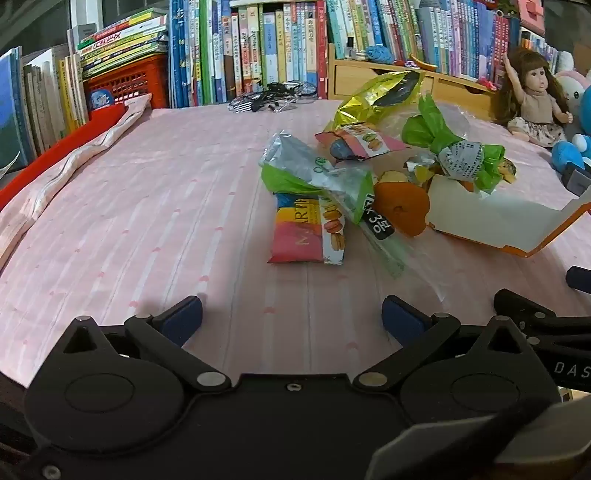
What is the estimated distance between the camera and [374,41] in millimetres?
520

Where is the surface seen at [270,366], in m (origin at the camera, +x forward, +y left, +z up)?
(0.128, 0.012, -0.067)

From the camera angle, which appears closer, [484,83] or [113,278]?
[113,278]

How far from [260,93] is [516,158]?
49.7 centimetres

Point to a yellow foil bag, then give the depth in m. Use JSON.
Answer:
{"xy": [377, 96], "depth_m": 0.265}

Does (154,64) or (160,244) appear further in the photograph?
(154,64)

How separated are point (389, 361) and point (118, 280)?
182 mm

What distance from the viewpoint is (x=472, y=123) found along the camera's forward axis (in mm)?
472

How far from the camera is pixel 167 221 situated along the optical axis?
21.7 cm

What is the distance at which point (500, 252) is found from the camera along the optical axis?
0.182 m

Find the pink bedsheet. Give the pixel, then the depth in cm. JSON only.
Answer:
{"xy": [148, 222], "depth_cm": 21.6}

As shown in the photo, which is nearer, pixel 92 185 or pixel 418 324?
pixel 418 324

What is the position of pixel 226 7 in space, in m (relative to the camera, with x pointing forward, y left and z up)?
(0.437, 0.146, 0.492)

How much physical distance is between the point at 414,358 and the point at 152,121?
575 millimetres

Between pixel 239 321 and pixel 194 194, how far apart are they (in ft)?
0.478

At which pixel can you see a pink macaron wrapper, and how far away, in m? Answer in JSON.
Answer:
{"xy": [308, 235], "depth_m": 0.184}

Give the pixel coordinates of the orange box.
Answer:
(510, 225)

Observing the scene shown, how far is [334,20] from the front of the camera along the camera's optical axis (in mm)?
479

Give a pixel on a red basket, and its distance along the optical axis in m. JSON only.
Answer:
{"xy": [126, 81], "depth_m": 0.476}

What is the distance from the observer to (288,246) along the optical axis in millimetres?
181

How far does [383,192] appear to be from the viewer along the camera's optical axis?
17.6cm

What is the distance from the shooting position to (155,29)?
0.418m
